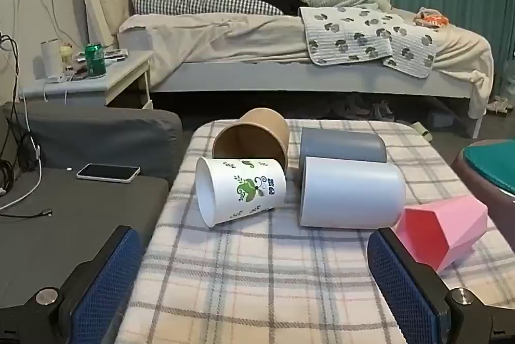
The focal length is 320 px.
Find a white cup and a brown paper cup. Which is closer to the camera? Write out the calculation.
White cup: at (232, 188), depth ≈ 30.0 cm
Brown paper cup: at (260, 134), depth ≈ 37.3 cm
Compare the depths: 30.0 < 37.3
Answer: white cup
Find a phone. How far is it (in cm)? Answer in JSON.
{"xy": [93, 172], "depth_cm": 75.6}
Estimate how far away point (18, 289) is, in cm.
41.5
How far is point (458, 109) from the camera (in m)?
1.677
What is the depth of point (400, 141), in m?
0.490
